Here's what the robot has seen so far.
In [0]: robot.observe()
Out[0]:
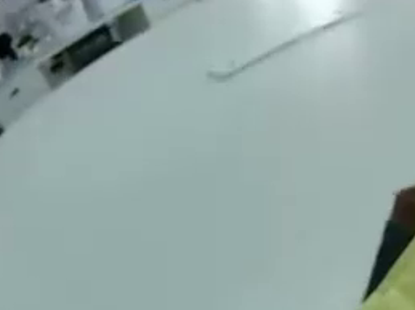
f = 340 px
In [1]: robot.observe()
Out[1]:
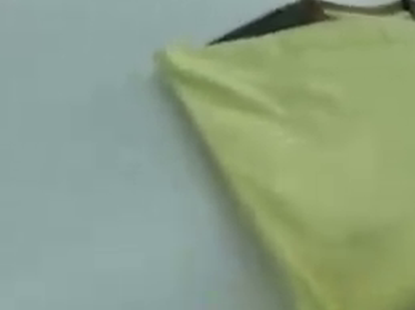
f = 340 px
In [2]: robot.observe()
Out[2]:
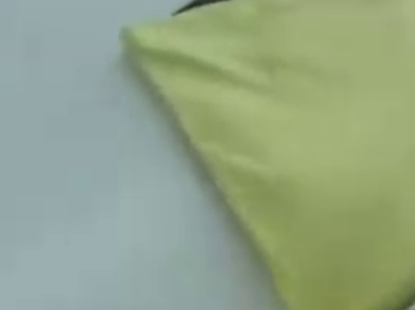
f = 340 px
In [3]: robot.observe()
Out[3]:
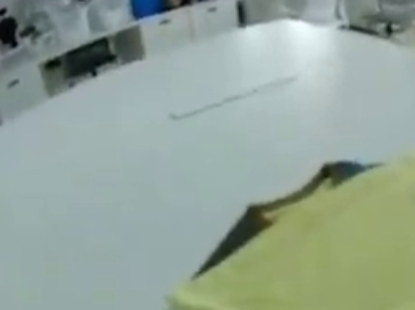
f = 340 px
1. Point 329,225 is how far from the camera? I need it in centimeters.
35
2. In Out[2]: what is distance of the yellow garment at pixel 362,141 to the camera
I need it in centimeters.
15
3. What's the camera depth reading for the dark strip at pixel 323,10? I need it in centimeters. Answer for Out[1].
25
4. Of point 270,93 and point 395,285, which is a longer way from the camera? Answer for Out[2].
point 270,93
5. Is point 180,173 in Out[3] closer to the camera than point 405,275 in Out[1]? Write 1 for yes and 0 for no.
0
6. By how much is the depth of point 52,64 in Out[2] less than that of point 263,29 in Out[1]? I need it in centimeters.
4
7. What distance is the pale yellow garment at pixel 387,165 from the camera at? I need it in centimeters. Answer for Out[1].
16
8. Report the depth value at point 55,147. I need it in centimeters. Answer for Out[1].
17
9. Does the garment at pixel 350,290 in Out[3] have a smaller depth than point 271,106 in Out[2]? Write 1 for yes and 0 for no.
0
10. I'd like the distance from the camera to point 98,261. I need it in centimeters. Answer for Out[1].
14
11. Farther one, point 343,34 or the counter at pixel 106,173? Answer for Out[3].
point 343,34
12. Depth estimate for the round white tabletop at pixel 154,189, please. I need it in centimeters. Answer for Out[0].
32
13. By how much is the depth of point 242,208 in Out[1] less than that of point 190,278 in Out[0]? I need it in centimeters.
8
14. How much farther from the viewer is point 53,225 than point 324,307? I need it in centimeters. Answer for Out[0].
19
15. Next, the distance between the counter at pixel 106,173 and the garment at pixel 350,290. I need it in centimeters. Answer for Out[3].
43
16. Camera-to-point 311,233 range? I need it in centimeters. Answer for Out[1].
14
